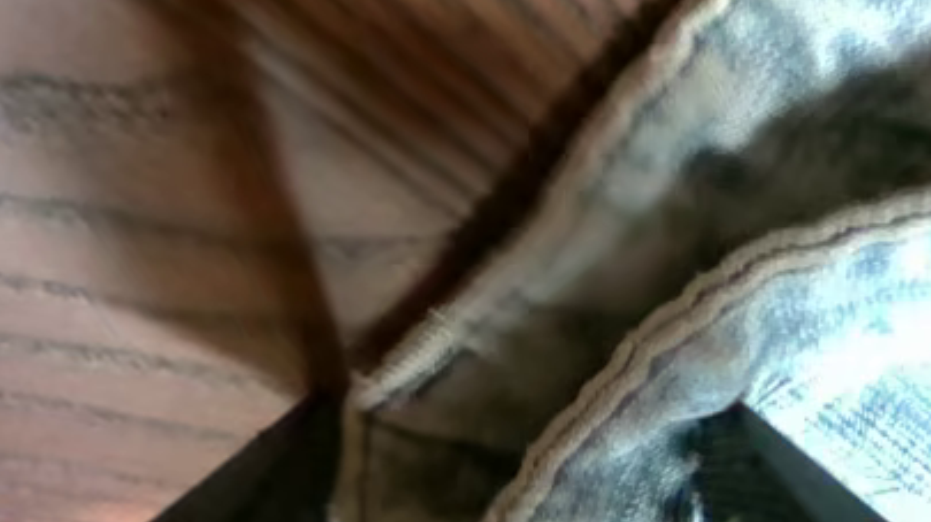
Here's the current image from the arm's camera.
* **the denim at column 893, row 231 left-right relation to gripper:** Right
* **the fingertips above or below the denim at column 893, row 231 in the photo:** Below
